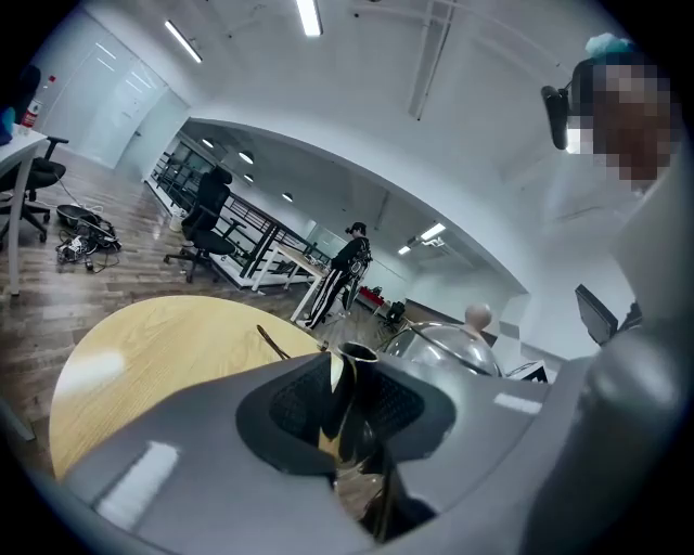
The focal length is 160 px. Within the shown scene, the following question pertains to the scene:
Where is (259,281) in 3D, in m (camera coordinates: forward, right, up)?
(2.096, -1.181, -0.074)

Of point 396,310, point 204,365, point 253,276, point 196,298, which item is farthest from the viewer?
point 396,310

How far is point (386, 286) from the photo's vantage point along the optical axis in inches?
232.24

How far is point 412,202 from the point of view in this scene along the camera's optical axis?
6.159 feet

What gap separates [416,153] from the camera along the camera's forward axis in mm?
1771

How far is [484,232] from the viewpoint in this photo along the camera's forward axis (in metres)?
1.683

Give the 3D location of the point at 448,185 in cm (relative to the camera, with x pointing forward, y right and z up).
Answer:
(173.3, 130.9, 115.2)

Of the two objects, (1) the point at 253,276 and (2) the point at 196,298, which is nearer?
(2) the point at 196,298

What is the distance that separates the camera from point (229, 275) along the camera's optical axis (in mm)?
1855

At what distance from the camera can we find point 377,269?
234.75 inches

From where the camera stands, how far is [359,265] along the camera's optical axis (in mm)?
2108

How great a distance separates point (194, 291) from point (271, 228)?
1.157 metres

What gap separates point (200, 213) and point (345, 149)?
1.873 meters

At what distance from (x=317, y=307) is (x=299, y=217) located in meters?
5.561

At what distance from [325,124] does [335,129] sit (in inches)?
8.13

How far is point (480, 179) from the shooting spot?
168.1 centimetres

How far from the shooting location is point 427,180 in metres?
1.756

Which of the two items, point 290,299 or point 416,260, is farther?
point 416,260

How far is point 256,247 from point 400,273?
502.3cm

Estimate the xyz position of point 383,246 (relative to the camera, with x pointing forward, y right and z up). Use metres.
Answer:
(5.929, 1.395, 1.092)

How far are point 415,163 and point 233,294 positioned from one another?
278.8cm

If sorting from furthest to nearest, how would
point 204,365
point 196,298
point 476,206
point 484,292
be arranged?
point 484,292 > point 476,206 > point 196,298 > point 204,365

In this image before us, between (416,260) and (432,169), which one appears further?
(416,260)
